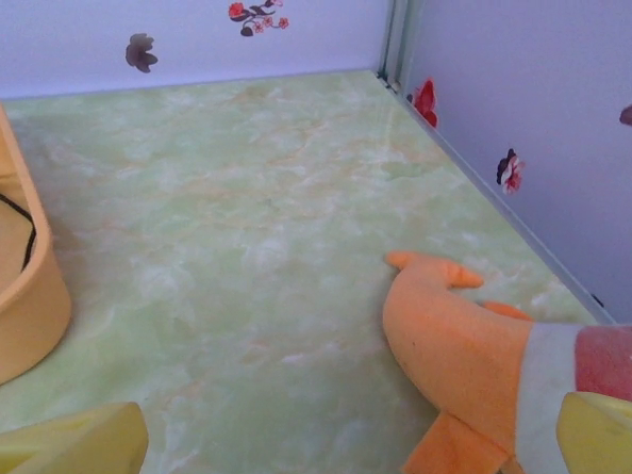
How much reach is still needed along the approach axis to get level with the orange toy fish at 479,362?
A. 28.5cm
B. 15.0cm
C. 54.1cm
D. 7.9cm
D.
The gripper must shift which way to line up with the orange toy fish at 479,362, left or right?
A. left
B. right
B.
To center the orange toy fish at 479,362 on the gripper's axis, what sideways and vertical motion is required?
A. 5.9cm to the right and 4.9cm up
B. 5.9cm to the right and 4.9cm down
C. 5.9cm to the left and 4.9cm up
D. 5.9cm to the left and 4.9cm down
B.
